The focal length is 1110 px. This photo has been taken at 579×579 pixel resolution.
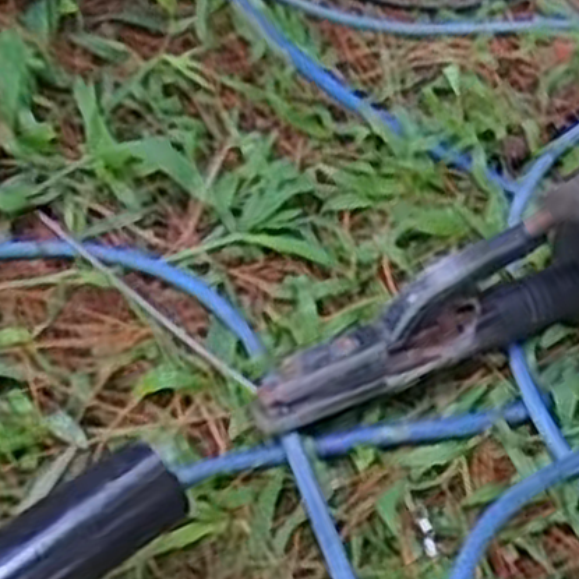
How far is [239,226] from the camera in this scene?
0.726m

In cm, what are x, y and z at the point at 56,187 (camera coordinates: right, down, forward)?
(-15.3, -6.8, 74.0)

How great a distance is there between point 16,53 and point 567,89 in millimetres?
396

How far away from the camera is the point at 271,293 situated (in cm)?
70.4

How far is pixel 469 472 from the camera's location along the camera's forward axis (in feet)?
2.054

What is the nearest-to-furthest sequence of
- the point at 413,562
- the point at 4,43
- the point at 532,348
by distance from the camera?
the point at 413,562, the point at 532,348, the point at 4,43

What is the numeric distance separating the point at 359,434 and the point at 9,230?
269 millimetres

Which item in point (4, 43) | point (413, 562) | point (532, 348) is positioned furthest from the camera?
point (4, 43)

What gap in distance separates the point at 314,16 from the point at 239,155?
0.493 feet

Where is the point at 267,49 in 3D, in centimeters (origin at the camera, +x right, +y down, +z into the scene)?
(-1.7, -18.0, 82.5)

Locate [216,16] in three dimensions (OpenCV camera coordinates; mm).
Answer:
(-56, -209, 844)

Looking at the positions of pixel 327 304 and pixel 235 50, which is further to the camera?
pixel 235 50

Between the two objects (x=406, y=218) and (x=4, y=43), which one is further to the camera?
(x=4, y=43)

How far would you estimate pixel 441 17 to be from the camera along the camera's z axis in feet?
2.867

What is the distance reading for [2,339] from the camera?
26.22 inches

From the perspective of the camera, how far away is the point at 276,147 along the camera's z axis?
0.772m

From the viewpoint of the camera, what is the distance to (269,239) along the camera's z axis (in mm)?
717

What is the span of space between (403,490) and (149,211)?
0.264 metres

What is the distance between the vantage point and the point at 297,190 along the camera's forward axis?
2.389ft

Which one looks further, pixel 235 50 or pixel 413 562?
pixel 235 50

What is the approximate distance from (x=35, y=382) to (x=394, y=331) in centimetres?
20.4

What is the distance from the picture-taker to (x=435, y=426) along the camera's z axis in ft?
2.099

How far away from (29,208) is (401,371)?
274 millimetres
